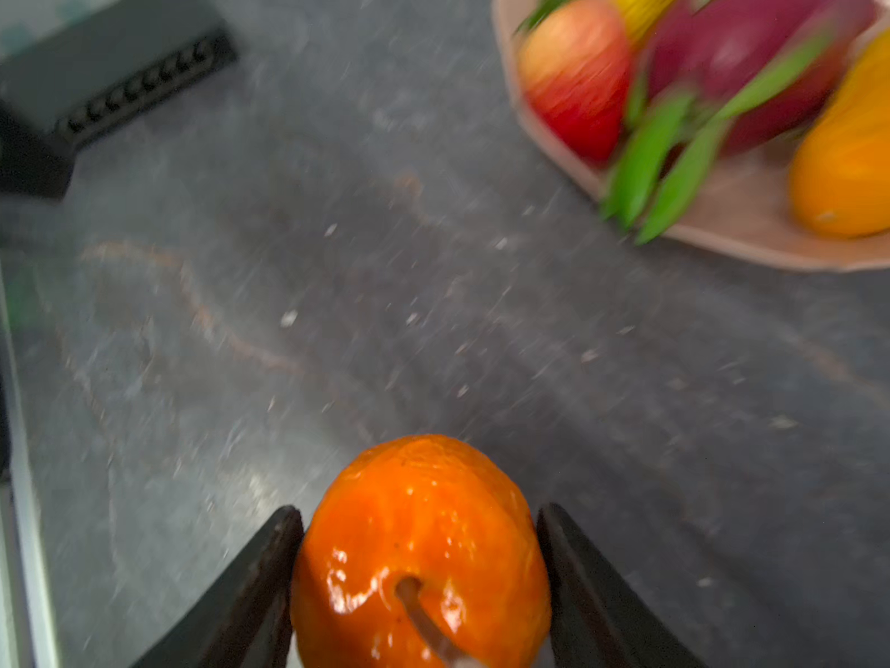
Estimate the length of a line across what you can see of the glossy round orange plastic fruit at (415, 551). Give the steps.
Actual size ≈ 5.3 cm
Endpoints: (298, 551), (542, 551)
Apparent size = 542 - 298 = 244 px
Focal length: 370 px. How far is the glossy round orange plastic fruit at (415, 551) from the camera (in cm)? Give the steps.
Depth = focal length * actual size / apparent size = 370 * 5.3 / 244 = 8.0 cm
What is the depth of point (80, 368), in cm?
21.8
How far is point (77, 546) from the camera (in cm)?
18.2
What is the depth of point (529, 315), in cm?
20.5
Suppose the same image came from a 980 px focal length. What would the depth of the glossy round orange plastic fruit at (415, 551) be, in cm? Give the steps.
Depth = focal length * actual size / apparent size = 980 * 5.3 / 244 = 21.3 cm
